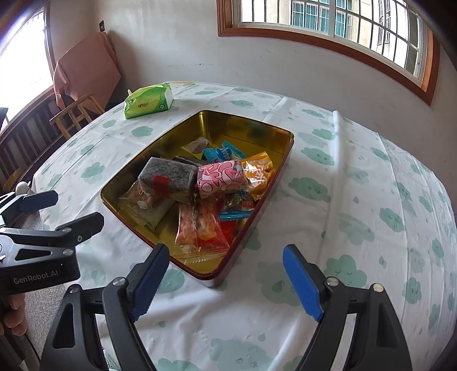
Question: Suppose we store range-from-camera for the pink patterned pack at column 224, row 177 and the green tissue pack at column 154, row 98. Which gets the minimum of the two ranges, the pink patterned pack at column 224, row 177 or the green tissue pack at column 154, row 98?
Answer: the pink patterned pack

Question: Seen from the camera, which direction should I sweep my arm to get from the pink patterned pack at column 224, row 177 over to the green tissue pack at column 154, row 98: right or left?
Answer: left

Question: Suppose the pink patterned pack at column 224, row 177 was accidentally set down in the green tissue pack at column 154, row 98's spot. To return it, should it go left or right in this view?
Answer: right

